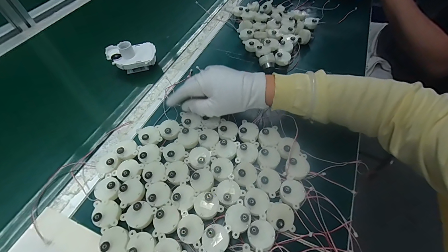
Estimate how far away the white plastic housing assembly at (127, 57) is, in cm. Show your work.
Endpoints: (106, 57), (156, 57)
Actual size ≈ 10.8 cm
Size in the image = 156 - 106 = 50 px
Focal length ≈ 210 px
Distance = focal length * actual size / size in the image = 210 * 10.8 / 50 = 45.4 cm
